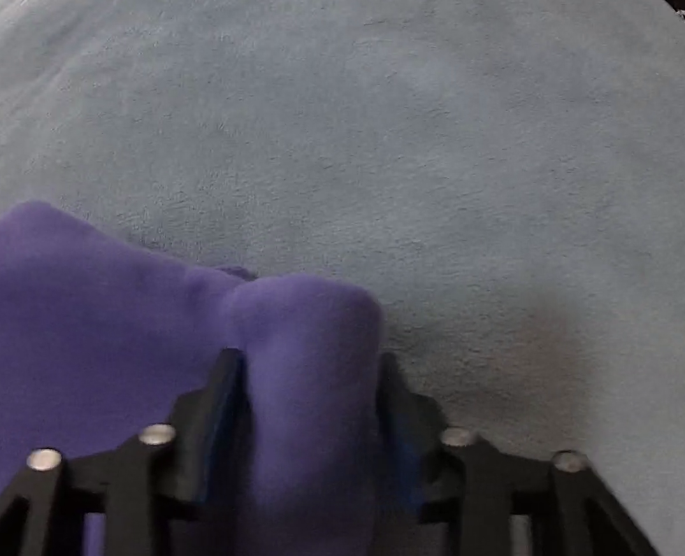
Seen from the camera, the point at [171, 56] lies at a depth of 0.20 meters.
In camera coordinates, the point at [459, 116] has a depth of 0.16 meters.
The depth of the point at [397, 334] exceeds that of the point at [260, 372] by 0.03 meters.
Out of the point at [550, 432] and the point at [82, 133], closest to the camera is the point at [550, 432].
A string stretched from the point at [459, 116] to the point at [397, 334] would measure 0.10 meters.
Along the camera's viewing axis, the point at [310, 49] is 0.19 meters out.
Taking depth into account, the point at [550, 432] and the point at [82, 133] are 0.28 meters apart.
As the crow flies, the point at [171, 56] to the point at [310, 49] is 0.10 meters.
